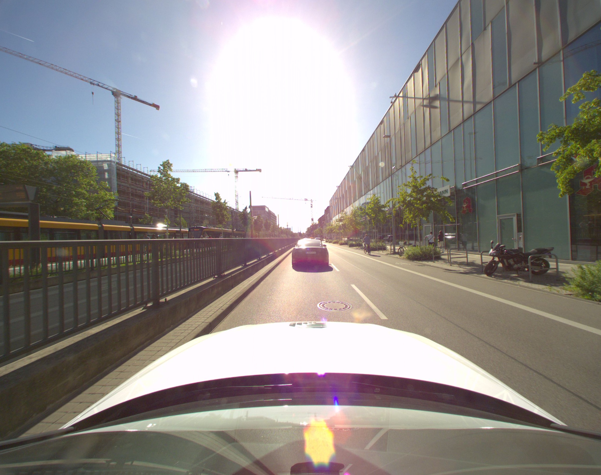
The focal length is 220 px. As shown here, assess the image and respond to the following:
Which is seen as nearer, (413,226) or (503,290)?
(503,290)

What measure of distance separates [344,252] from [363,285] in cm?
1443

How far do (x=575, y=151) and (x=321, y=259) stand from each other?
27.9 ft

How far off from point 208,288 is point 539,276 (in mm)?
10501

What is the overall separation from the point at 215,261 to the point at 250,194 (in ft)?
118

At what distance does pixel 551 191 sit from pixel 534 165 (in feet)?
5.10

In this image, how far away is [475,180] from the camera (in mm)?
14730

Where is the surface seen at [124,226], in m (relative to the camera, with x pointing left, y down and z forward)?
(17.23, -0.92, 21.48)

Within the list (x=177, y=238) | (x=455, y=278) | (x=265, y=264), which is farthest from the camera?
(x=265, y=264)

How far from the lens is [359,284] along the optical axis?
7.09m

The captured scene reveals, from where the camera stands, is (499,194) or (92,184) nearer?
(499,194)

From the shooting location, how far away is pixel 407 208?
1599 centimetres

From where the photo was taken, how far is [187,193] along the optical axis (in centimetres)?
1536

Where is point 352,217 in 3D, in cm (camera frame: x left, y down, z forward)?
(-742, -279, 3464)

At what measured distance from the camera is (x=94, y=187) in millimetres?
43227

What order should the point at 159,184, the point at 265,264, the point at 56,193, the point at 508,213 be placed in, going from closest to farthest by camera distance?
the point at 265,264 → the point at 508,213 → the point at 159,184 → the point at 56,193

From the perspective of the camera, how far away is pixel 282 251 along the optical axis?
19.1 m

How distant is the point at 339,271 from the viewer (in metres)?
9.86

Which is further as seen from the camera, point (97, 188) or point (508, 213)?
point (97, 188)

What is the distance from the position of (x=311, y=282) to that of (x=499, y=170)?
514 inches

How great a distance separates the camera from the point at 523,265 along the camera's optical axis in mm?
8145

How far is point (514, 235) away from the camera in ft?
39.7

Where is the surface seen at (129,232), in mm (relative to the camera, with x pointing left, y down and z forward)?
(17471, -404, 22392)
